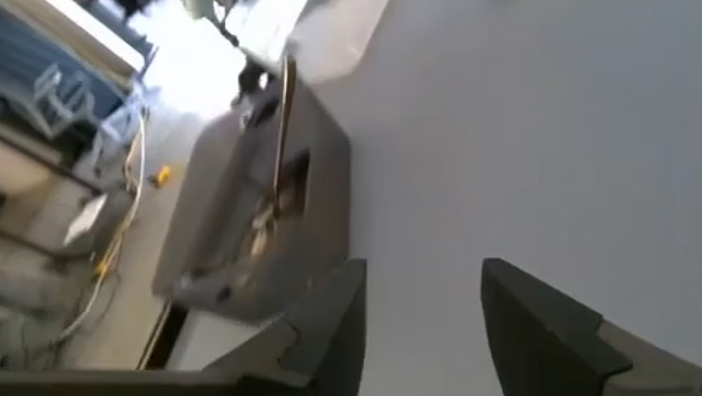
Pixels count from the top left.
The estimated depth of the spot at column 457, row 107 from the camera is 15.1 inches.
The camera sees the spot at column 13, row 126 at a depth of 135.7 inches.
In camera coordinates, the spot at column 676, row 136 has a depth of 10.0 inches.
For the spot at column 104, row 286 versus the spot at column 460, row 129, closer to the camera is the spot at column 460, row 129.
